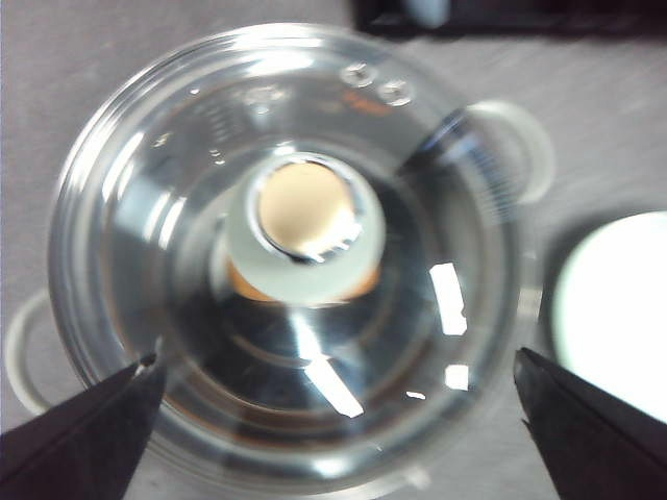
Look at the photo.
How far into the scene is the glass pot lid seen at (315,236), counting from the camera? about 188mm
